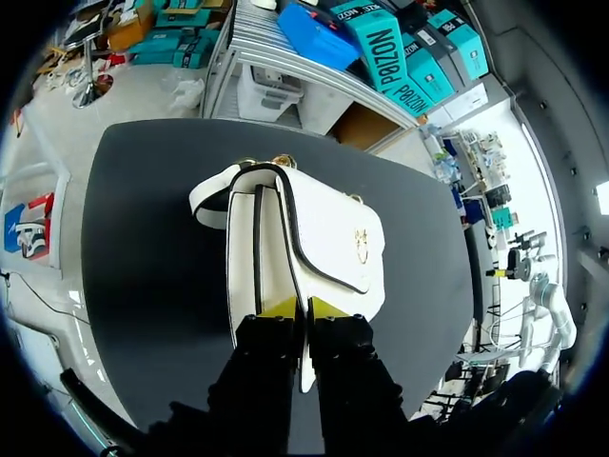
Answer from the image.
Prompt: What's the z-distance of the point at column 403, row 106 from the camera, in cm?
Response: 77.4

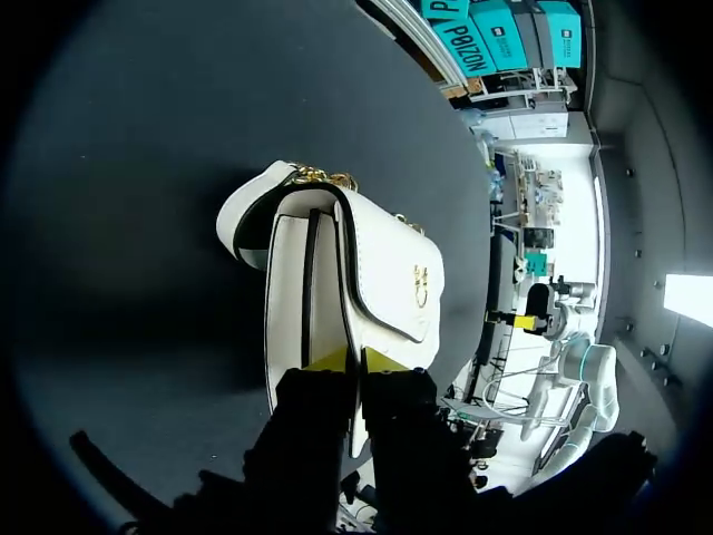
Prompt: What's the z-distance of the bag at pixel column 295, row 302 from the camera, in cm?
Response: 12.1

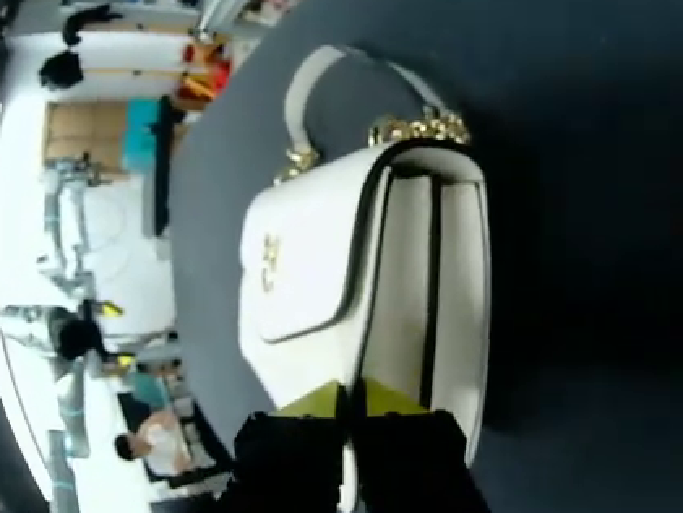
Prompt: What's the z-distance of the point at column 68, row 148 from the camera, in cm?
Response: 237.7

